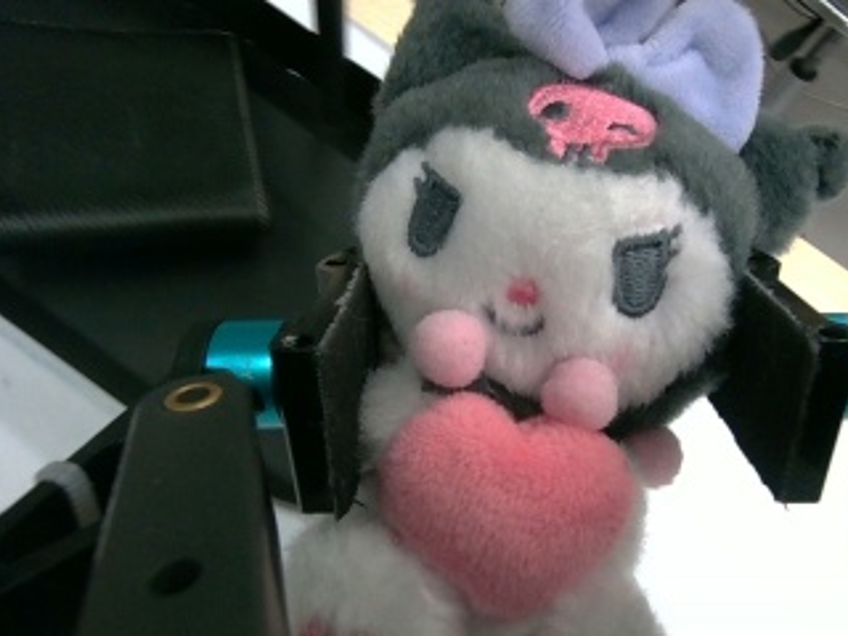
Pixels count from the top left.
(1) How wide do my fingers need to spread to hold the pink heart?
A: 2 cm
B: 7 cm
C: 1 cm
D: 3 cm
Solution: D
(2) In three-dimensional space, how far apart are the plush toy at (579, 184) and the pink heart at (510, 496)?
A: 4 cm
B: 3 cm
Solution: A
